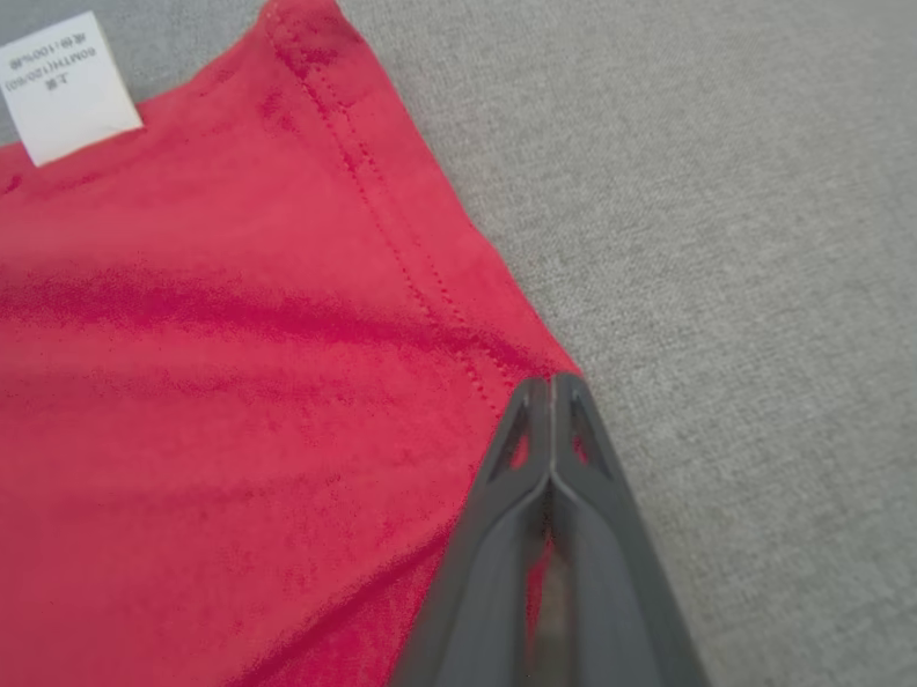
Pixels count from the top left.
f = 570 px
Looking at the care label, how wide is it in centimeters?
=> The care label: about 2.6 centimetres.
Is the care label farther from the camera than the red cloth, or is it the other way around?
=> The care label, by depth.
